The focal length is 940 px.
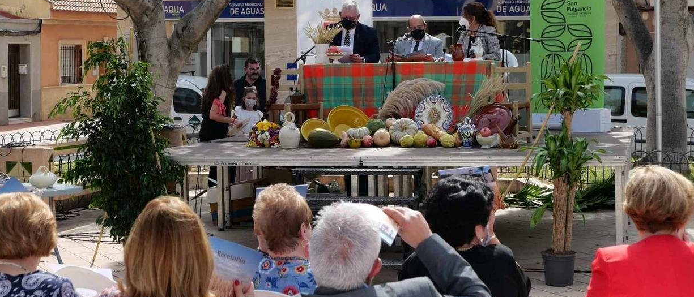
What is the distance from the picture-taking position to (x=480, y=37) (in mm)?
9727

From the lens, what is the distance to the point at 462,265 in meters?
2.81

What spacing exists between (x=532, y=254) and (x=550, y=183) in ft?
14.5

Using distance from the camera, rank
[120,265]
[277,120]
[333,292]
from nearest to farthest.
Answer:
[333,292] → [120,265] → [277,120]

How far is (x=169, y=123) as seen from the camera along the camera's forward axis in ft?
28.8

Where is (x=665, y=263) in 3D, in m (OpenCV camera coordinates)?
(1.10, 0.40, 3.24)

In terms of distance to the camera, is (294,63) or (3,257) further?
(294,63)

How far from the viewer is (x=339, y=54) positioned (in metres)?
9.68

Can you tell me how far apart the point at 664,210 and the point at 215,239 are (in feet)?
5.28

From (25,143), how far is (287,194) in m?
8.26

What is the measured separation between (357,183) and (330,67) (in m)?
1.74

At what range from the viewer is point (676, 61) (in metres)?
12.0

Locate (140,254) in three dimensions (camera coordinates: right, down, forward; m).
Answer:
(-0.64, 0.33, 2.92)

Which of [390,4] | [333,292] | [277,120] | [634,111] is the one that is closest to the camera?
[333,292]

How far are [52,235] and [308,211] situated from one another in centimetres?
95

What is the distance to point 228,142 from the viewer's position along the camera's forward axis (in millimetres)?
9773

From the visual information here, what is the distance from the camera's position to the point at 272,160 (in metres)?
7.89

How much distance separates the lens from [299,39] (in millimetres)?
13906

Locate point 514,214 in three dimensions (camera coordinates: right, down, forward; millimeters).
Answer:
(1941, 761, 10821)

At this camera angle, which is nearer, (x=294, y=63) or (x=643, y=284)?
(x=643, y=284)

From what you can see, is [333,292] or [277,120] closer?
[333,292]

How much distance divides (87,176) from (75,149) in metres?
3.91

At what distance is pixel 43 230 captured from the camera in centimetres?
335
